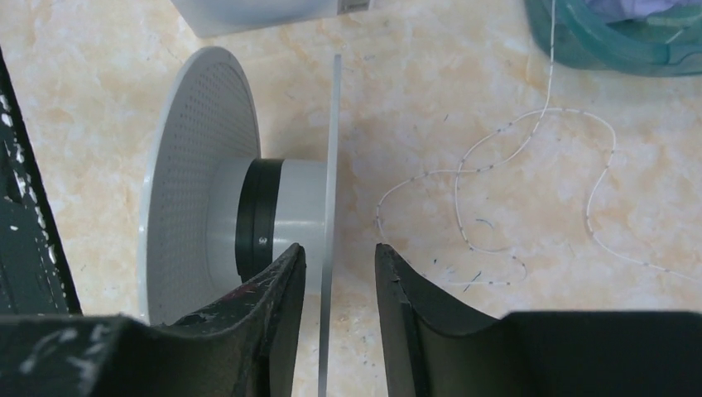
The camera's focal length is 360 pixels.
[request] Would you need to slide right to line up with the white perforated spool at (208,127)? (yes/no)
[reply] No
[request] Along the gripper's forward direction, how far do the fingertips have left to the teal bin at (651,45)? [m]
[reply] 0.175 m
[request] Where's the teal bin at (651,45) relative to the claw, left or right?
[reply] Right
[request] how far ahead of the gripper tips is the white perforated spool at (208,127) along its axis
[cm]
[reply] 5.9 cm
